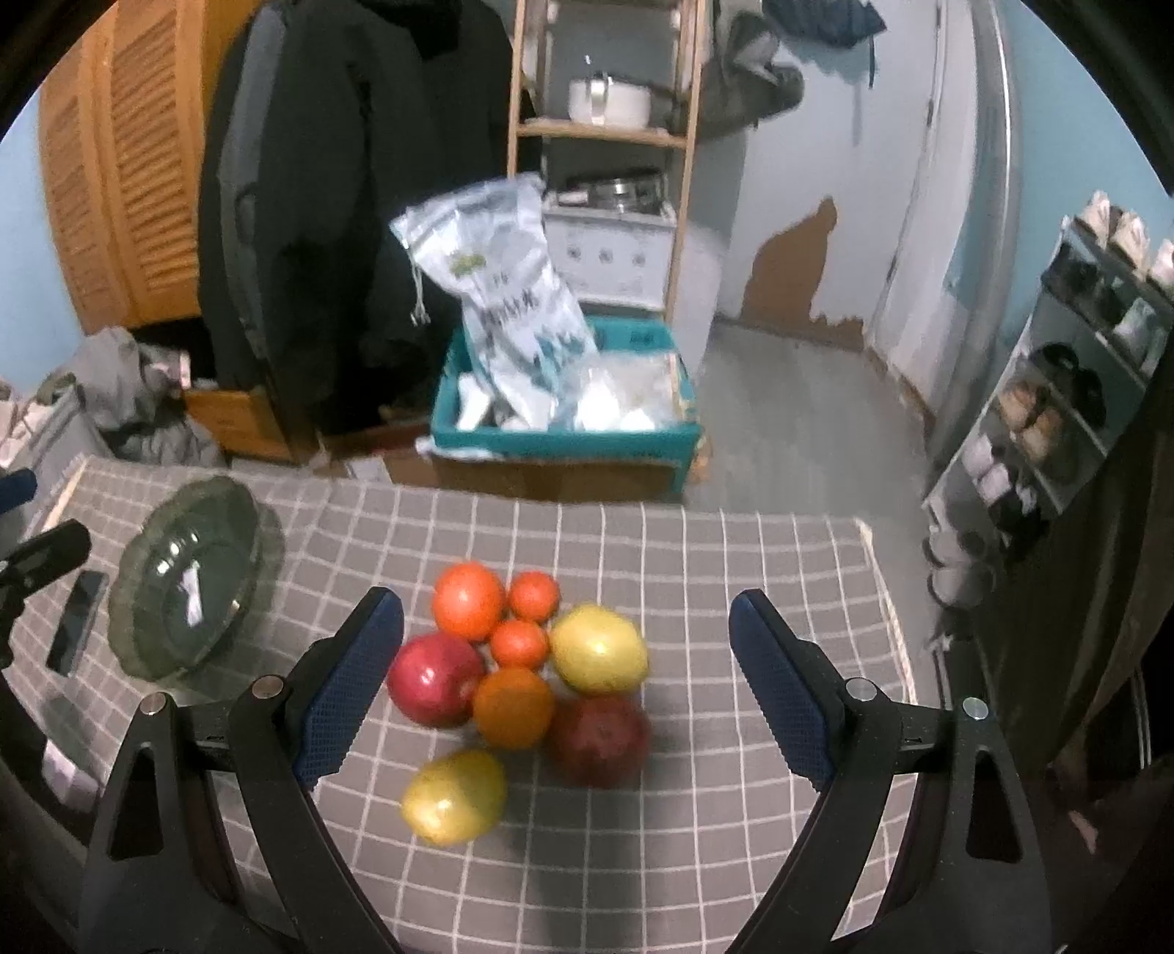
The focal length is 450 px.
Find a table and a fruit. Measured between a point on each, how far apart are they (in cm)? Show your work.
Table: at (734, 573), depth ≈ 40.5 cm
Fruit: at (514, 661), depth ≈ 31.9 cm
Gap in the image plane ≈ 20.5 cm
Depth gap = 40.5 − 31.9 = 8.6 cm
Total distance = √(gap in the image plane² + depth gap²) = √(20.5² + 8.6²) = 22.2 cm
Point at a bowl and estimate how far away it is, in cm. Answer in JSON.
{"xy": [191, 573], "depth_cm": 36.5}
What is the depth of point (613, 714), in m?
0.27
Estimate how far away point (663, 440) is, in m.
0.57
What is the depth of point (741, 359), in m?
1.41
